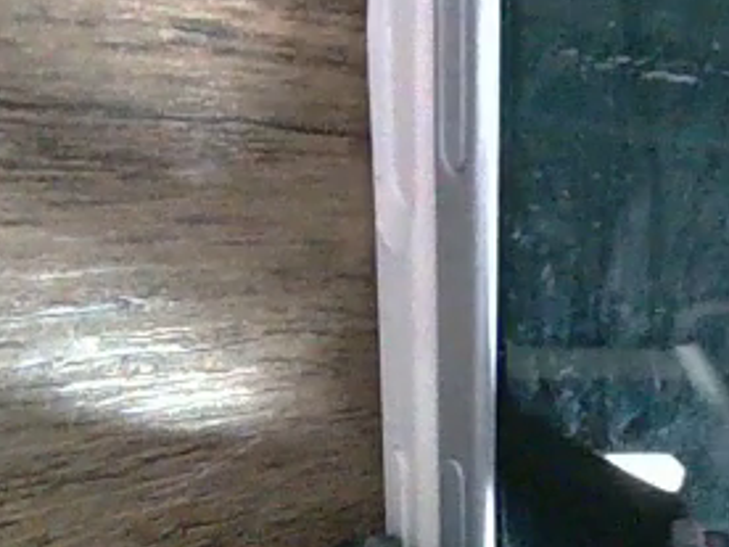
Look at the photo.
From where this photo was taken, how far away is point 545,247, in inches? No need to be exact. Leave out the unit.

3

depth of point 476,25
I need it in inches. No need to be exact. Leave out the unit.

3

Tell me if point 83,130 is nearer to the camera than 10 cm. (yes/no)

yes

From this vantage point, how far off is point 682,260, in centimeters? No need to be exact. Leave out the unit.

9

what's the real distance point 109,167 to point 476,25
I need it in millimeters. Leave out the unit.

28

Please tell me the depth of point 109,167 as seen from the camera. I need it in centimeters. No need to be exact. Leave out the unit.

8

